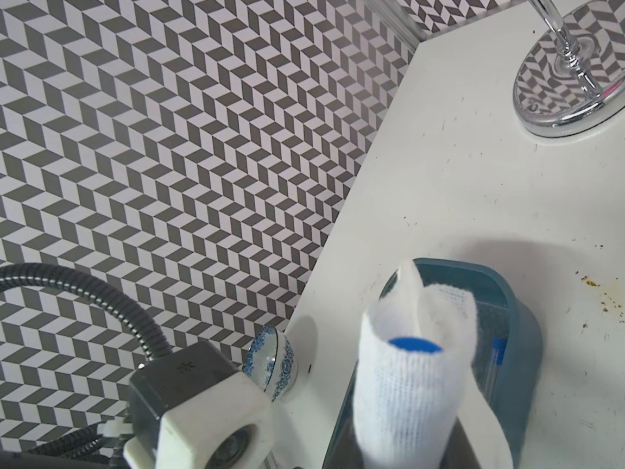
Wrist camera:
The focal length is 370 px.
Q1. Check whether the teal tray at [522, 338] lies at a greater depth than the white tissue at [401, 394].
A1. Yes

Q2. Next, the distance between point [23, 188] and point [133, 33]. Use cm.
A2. Looks like 24.0 cm.

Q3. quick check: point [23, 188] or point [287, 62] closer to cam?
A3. It's point [23, 188].

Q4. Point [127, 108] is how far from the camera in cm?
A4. Its depth is about 56.9 cm.

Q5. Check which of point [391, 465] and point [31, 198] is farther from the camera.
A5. Point [31, 198].

